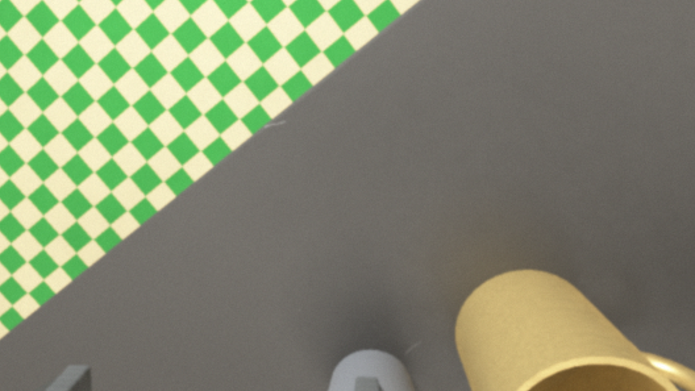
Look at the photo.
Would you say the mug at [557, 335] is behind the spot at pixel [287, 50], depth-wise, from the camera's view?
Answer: No.
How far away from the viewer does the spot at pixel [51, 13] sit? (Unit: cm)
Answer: 97.5 cm.
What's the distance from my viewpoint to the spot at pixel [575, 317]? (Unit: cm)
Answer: 22.1 cm.
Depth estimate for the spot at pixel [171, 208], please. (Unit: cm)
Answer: 27.1 cm.
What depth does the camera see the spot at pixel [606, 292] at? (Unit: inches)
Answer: 10.9 in.
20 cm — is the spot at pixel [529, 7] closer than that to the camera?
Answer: No.
